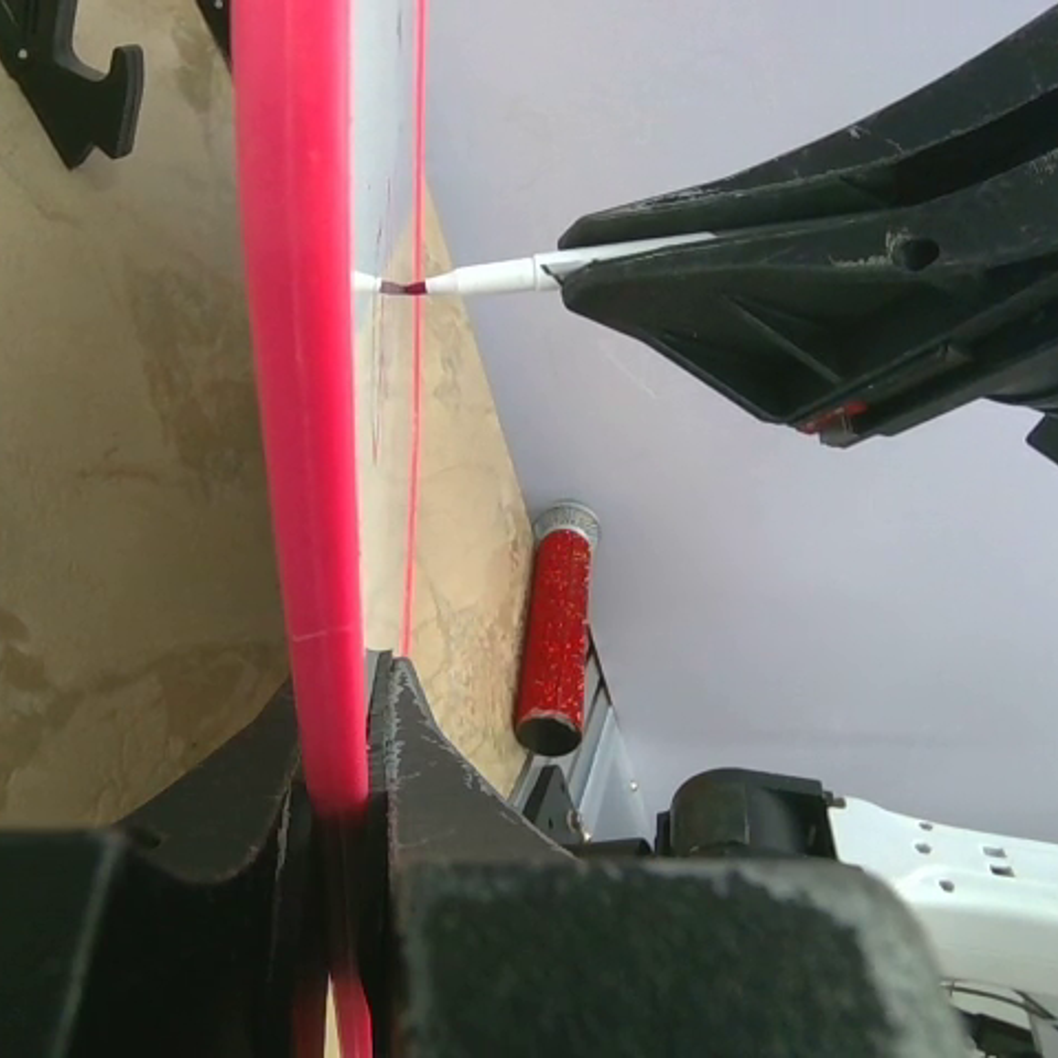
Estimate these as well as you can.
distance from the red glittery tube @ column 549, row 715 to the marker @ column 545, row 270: 13 inches
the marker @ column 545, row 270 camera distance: 9 inches
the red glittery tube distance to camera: 20 inches
